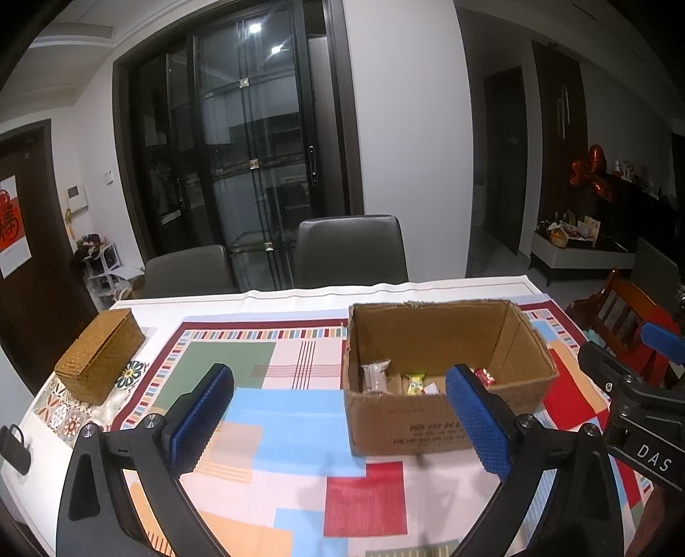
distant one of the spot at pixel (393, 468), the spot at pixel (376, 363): The spot at pixel (376, 363)
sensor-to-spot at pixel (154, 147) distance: 142.1 cm
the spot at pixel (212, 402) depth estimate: 8.8 cm
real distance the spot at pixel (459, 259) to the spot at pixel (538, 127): 173.4 cm
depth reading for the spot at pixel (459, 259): 142.3 cm
